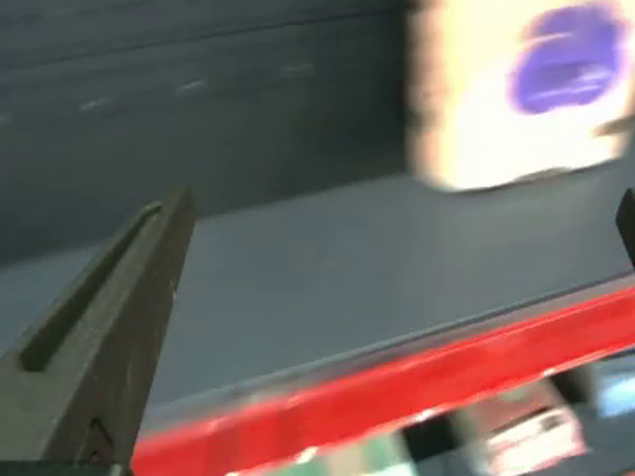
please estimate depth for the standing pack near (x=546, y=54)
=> Roughly 32.2 centimetres
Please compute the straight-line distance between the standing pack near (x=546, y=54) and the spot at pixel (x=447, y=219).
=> Roughly 12.5 centimetres
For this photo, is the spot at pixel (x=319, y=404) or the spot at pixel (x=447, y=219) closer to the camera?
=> The spot at pixel (x=319, y=404)
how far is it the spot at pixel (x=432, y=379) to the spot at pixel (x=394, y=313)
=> Roughly 4.4 centimetres
